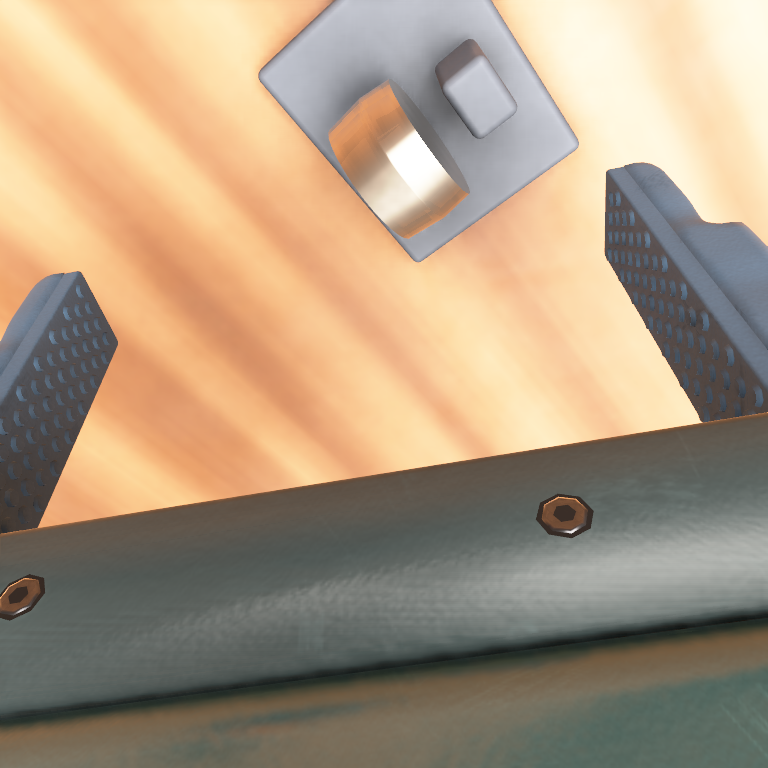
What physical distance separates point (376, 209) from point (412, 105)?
0.102ft

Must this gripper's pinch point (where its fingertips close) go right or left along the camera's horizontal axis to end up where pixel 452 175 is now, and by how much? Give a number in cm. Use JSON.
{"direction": "right", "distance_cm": 2.4}

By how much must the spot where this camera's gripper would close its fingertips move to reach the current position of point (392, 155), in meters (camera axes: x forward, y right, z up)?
(0.001, 0.010, 0.023)

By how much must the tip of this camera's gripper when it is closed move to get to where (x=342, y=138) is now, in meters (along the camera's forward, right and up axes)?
(0.006, -0.001, 0.029)

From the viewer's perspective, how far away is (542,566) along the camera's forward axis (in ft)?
0.19

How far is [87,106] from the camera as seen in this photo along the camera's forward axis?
0.599 ft

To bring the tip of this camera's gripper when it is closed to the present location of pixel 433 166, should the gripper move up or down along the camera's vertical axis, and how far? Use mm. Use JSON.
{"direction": "up", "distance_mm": 21}

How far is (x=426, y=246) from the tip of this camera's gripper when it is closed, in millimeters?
58

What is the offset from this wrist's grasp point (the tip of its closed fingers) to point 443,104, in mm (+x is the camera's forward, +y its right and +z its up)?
(29, 24, 46)

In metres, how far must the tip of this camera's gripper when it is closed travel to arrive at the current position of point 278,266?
0.07

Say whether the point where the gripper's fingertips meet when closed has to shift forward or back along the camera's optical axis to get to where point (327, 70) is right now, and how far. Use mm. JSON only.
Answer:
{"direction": "forward", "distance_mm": 23}

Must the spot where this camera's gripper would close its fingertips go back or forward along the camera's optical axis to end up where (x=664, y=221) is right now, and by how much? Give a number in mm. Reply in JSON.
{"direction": "back", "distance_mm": 31}

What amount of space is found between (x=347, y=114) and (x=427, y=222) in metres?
0.03

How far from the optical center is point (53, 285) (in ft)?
0.47

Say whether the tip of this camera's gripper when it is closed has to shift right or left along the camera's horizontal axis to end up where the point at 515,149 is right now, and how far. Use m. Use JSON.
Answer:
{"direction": "right", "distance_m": 0.044}

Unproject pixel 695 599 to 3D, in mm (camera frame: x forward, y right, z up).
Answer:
(52, 23, -16)

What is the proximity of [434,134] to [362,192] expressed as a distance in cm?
3.1

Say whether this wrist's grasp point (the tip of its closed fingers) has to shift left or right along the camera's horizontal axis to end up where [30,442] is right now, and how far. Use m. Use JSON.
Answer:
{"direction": "left", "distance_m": 0.053}

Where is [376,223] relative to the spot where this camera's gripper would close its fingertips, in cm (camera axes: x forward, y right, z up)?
(5.4, 0.6, 2.1)

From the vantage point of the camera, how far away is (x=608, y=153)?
0.635 feet
